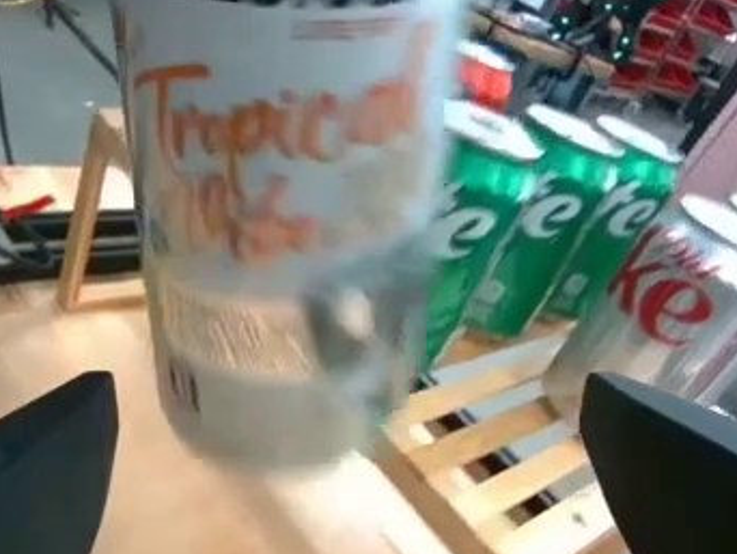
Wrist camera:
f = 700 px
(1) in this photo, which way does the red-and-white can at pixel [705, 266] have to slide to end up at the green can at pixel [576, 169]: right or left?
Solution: Left
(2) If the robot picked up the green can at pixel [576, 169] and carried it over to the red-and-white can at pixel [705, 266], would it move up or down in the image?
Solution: Down
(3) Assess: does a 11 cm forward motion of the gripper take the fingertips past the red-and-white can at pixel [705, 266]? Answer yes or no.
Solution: No
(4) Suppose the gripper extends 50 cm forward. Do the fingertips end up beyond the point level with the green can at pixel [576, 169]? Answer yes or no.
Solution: Yes
